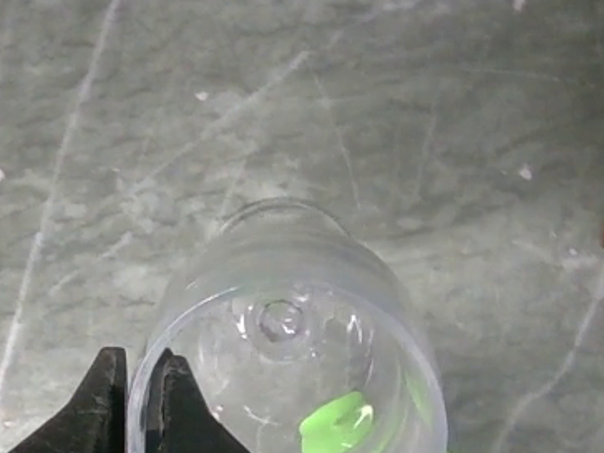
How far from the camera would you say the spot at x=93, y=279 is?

31 cm

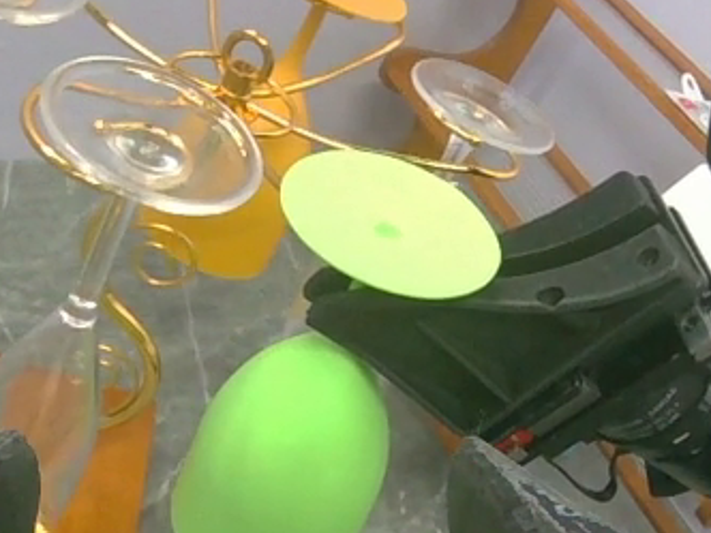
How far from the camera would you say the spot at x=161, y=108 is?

30 cm

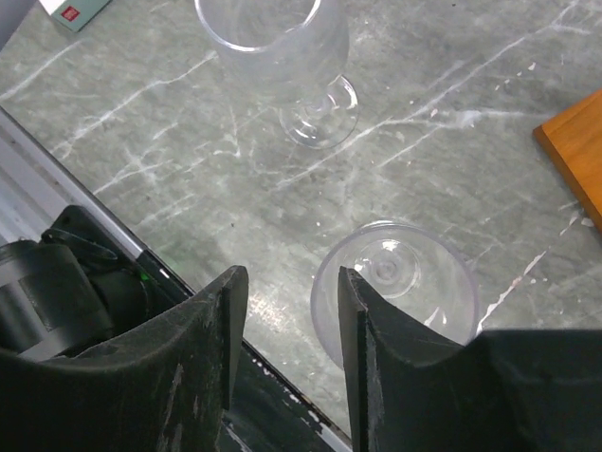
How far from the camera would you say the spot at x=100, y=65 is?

39 cm

